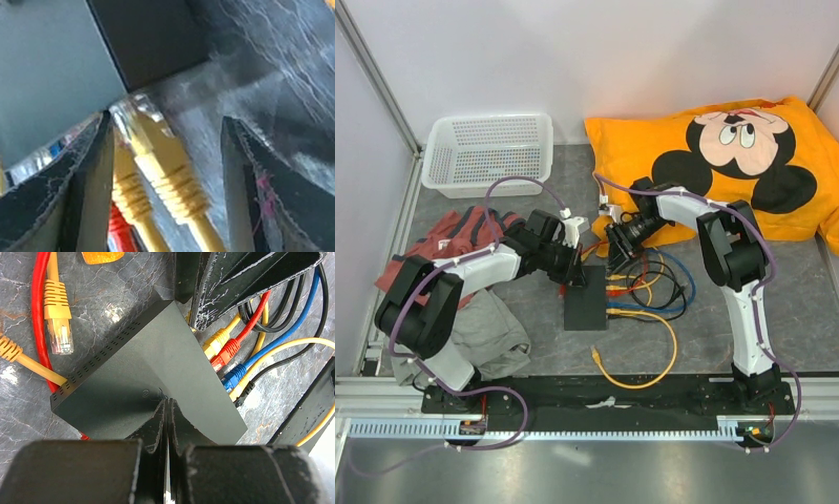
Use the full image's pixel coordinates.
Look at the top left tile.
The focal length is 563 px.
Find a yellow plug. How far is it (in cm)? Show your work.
Location: (176, 172)
Opposite edges: (167, 208), (201, 186)
Size in the image = sqrt((201 - 167)^2 + (208 - 186)^2) = 40 px
Actual size: about 1.1 cm
Depth = focal length * actual size / size in the image = 563 * 1.1 / 40 = 15.5 cm
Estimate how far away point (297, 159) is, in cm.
14.4
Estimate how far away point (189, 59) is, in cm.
13.7
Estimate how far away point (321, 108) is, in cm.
13.2
